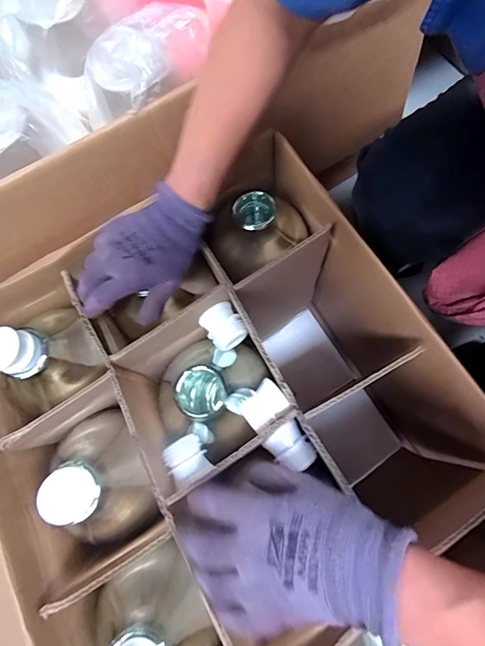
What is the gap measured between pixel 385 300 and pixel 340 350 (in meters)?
0.316

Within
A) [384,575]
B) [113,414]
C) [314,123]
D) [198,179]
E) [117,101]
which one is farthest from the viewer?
[314,123]

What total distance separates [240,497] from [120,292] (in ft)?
0.684

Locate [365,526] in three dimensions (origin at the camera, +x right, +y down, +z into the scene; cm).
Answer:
(8.0, 13.0, 26.6)

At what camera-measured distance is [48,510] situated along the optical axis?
0.348 metres

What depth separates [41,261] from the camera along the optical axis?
430mm

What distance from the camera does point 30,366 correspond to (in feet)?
1.332

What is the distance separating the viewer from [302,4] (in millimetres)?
261

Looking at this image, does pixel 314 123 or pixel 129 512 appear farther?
pixel 314 123

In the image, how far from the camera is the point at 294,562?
0.268m

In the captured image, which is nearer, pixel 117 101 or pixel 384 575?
pixel 384 575

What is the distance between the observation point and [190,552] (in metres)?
0.301

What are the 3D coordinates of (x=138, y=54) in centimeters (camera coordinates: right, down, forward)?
(-10.2, -26.5, 35.4)

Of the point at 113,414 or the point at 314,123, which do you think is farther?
the point at 314,123

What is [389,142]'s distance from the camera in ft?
1.139

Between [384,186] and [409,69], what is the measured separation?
1.055ft

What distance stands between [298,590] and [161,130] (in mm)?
426

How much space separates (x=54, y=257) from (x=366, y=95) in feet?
1.575

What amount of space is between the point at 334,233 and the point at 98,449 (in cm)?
35.6

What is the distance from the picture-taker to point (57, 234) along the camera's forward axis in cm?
44.4

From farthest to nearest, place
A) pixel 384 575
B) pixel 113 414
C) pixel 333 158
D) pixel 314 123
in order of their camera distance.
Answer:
pixel 333 158 → pixel 314 123 → pixel 113 414 → pixel 384 575

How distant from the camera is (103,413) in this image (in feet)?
1.564

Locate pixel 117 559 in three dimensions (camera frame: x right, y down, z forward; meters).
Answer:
(-0.114, 0.214, 0.388)
